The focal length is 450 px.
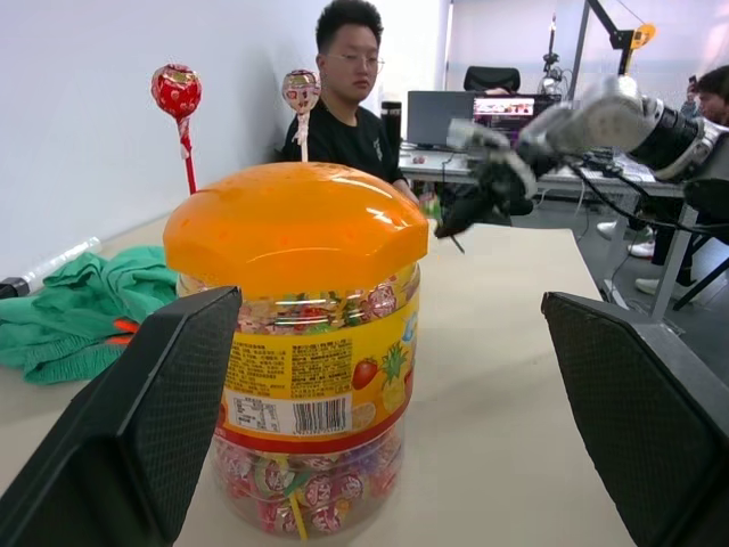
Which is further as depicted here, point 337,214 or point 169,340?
point 337,214

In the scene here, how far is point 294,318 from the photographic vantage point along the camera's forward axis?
7.86 inches

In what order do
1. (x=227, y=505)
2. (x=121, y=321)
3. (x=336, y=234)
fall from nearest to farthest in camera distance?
(x=336, y=234)
(x=227, y=505)
(x=121, y=321)

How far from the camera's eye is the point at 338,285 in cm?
19.4

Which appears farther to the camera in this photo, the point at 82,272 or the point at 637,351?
the point at 82,272

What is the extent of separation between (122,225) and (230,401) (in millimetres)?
585

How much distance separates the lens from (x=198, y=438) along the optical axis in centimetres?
7.5

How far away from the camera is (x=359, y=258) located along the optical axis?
7.54 inches

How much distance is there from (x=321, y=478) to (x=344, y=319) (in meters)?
0.098

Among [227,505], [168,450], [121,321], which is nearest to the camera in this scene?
[168,450]

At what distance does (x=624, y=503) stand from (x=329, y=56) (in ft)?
3.575

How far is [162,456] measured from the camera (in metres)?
0.064

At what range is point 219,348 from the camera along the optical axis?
8.6cm

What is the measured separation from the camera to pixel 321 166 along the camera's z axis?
0.782 feet

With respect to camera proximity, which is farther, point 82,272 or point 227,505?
point 82,272

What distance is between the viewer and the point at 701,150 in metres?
0.410

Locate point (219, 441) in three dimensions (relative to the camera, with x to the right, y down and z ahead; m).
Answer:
(-0.079, 0.091, 0.245)

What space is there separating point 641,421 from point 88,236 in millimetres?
726

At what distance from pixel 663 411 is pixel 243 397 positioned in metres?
0.186

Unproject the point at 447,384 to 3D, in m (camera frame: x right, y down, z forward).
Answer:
(0.073, 0.096, 0.392)

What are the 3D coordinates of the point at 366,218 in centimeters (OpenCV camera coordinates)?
(0.1, -2.5, 19.8)

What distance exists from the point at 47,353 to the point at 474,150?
43.5cm

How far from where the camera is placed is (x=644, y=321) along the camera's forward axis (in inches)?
2.95
